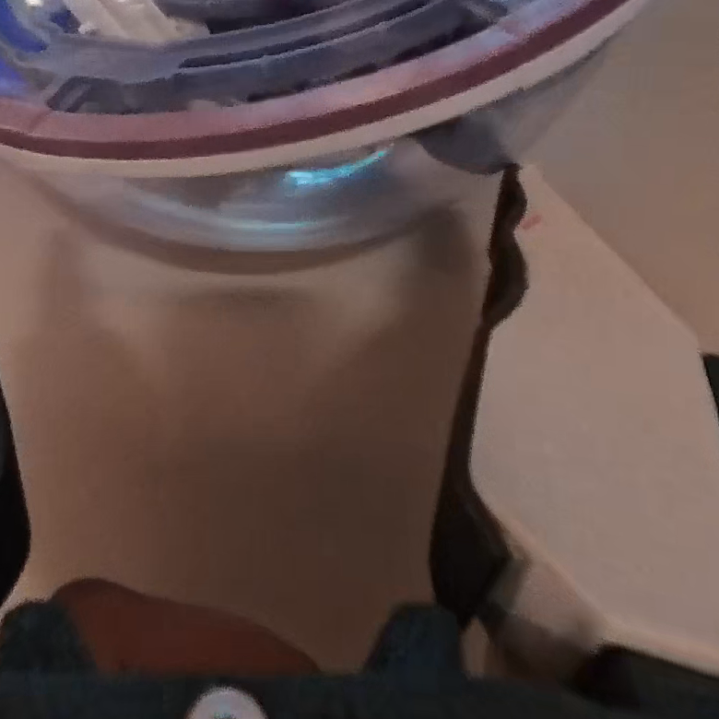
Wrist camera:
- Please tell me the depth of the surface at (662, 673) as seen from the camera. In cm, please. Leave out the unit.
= 6.8
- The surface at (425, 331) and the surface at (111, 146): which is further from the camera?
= surface at (425, 331)
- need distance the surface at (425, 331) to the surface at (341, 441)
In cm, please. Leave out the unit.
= 3.3
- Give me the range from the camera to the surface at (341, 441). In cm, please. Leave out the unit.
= 18.1
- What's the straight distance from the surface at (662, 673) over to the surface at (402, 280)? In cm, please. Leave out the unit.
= 13.5
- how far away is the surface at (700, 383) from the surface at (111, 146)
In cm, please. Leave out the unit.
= 7.3
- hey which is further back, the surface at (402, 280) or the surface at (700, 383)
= surface at (402, 280)
